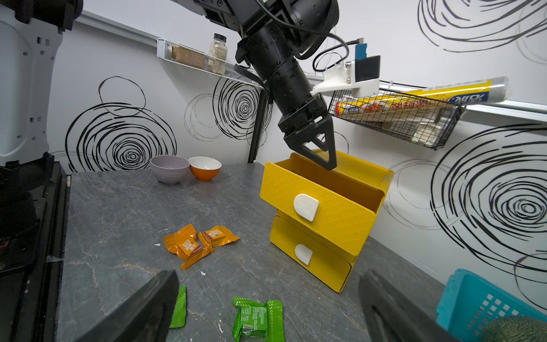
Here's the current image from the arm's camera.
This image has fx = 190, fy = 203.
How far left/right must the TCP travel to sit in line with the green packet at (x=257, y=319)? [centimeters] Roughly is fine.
left: 2 centimeters
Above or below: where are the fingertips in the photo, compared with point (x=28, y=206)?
below
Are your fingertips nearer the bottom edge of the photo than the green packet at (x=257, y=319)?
no
